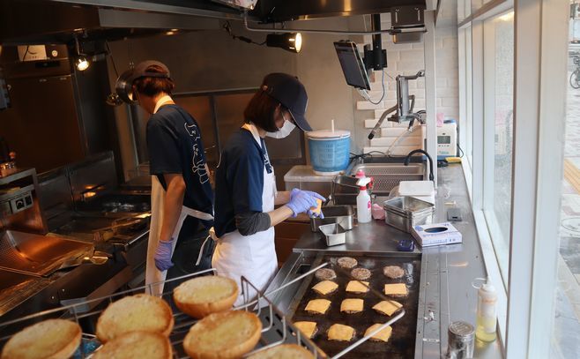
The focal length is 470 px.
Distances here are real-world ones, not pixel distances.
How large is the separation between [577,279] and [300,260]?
1190 millimetres

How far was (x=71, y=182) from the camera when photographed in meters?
3.96

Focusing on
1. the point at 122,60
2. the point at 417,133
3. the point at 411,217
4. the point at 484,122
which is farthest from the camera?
the point at 122,60

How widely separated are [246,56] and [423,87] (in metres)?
1.54

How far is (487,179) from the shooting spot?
2779 millimetres

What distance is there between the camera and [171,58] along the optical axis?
14.3 ft

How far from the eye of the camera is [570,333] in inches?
50.2

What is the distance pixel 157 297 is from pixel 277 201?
4.44 ft

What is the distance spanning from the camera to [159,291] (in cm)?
244

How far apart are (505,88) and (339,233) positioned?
106cm

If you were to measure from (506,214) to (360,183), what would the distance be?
752 millimetres

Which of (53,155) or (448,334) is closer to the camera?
(448,334)

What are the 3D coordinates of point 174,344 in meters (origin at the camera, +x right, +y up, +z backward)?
(-0.25, -0.35, -1.00)

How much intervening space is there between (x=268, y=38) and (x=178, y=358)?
270 cm

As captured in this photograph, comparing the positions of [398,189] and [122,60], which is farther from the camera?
[122,60]

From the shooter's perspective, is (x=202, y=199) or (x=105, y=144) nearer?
(x=202, y=199)

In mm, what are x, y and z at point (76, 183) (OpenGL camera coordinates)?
(-1807, -30, -4004)

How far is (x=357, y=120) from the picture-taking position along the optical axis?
4.02m

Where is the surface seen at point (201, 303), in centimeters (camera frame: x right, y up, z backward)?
(-18, -25, -97)

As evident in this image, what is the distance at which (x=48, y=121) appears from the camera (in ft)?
13.9

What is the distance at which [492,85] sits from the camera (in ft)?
8.89

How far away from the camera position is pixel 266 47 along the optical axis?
408cm

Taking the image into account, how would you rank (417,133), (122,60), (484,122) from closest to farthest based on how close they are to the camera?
(484,122), (417,133), (122,60)
